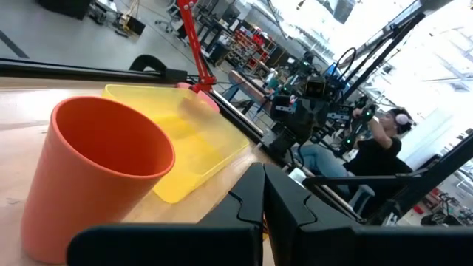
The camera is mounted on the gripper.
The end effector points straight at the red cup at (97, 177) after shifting 9.2 cm to the left and 1.5 cm down.
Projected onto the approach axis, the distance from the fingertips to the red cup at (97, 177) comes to 2.4 cm.
